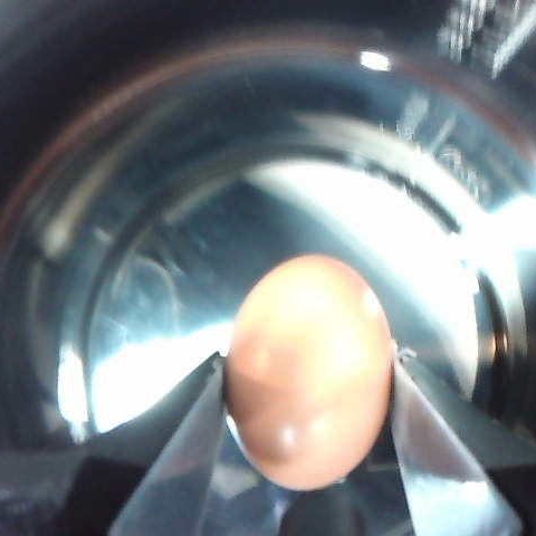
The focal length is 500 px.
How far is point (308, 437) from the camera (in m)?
0.107
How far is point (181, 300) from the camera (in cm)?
18.0
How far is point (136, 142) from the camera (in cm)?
16.9
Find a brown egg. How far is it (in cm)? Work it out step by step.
Location: (309, 365)
Edges: (308, 256), (308, 488)
Apparent size = 488 - 256 = 232 px
Real size: about 5.4 cm
Depth = focal length * real size / apparent size = 500 * 5.4 / 232 = 11.6 cm
